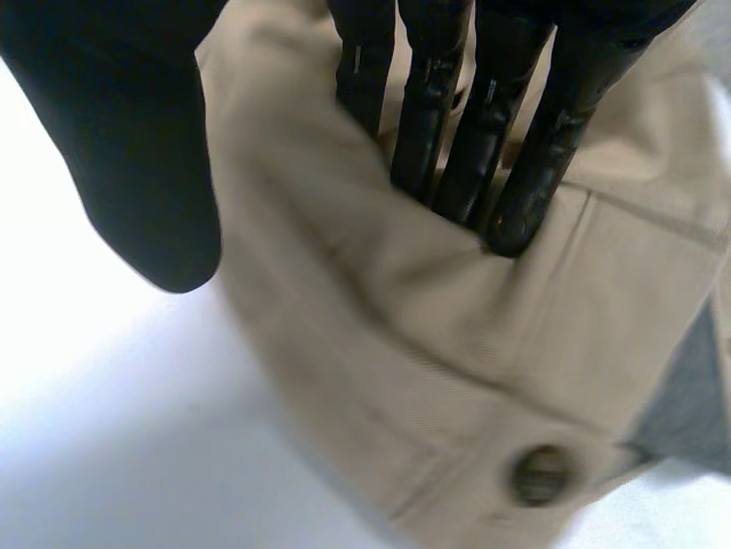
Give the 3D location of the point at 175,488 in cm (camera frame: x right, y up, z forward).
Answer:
(-7.2, -8.4, 17.3)

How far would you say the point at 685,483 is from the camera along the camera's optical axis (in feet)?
0.744

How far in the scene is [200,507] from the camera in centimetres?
17.3

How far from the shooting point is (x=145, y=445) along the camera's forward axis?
0.174 meters

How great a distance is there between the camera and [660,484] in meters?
0.221

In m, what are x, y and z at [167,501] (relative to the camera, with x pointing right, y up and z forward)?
(-0.074, -0.088, 0.171)

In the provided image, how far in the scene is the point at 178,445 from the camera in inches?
6.97

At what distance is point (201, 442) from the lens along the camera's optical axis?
179 mm

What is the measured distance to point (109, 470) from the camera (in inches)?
6.66

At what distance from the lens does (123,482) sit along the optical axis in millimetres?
169

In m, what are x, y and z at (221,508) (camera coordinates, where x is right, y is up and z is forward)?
(-0.055, -0.093, 0.174)

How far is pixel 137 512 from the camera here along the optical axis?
0.168 meters

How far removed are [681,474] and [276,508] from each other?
0.202 m
